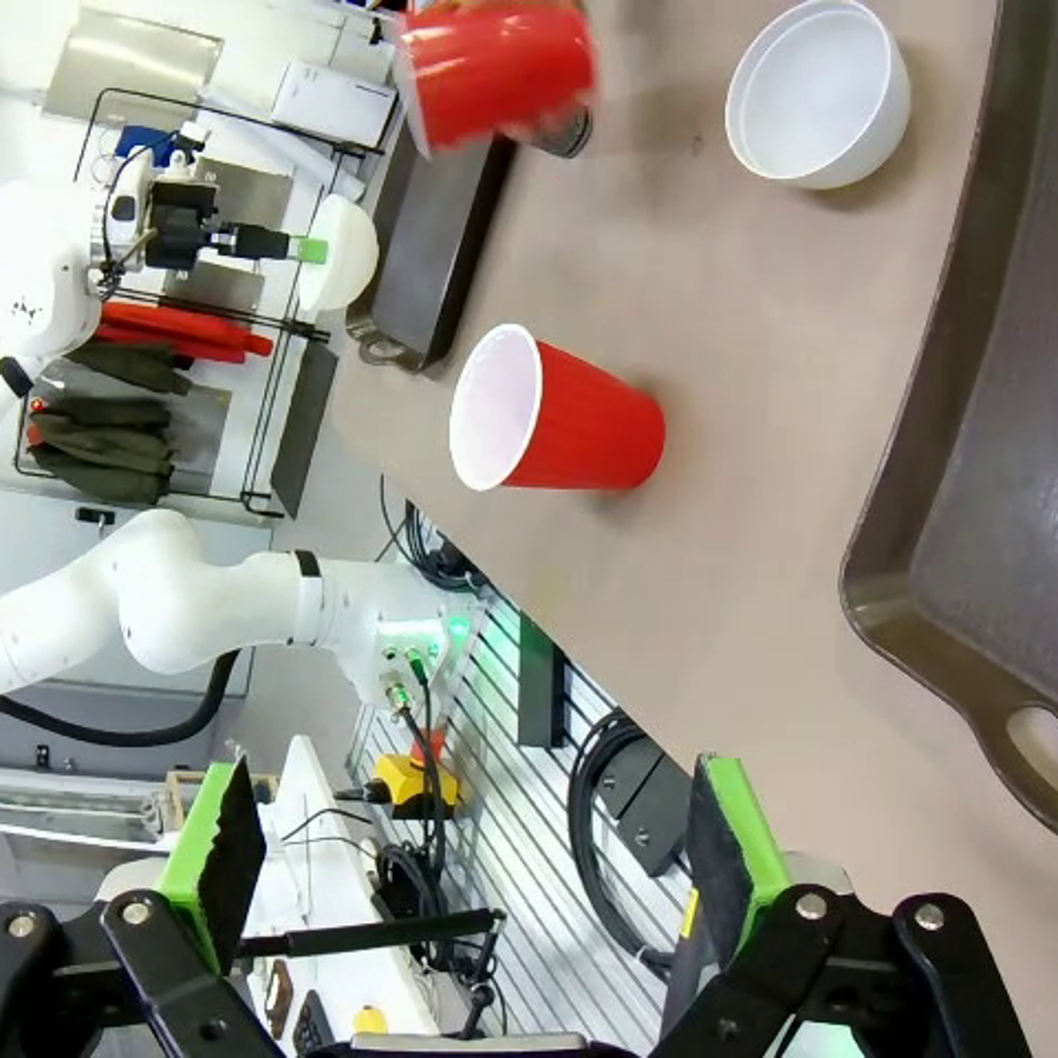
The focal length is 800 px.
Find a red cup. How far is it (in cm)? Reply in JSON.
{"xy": [556, 413], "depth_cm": 42.4}
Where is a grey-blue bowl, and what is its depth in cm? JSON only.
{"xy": [816, 93], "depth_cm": 37.1}
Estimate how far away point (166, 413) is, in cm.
368.4
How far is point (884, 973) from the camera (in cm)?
8.1
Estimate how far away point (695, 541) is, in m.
0.45
